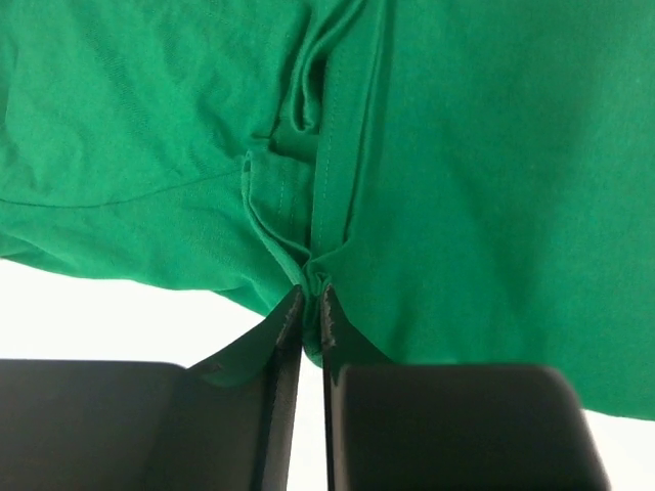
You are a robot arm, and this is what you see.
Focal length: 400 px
Quick one: lateral offset from the jaws to the green cloth at (442,159)? No need to be exact. Reply in plain English. -> 54 mm to the right.
The green cloth at (442,159) — how far ahead of the fingertips along the approach axis? No need to be exact. Reply in plain English. -> Looks like 54 mm.
